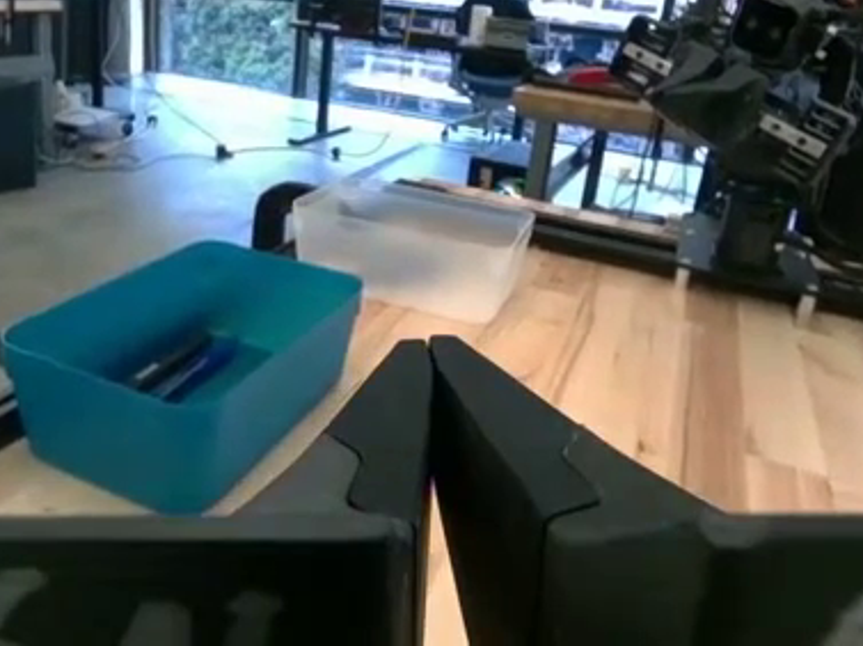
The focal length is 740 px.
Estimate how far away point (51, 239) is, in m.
2.73
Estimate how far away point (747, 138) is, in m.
0.58
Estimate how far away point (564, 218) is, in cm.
80.9
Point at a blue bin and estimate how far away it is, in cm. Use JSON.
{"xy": [168, 452], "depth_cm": 32.0}
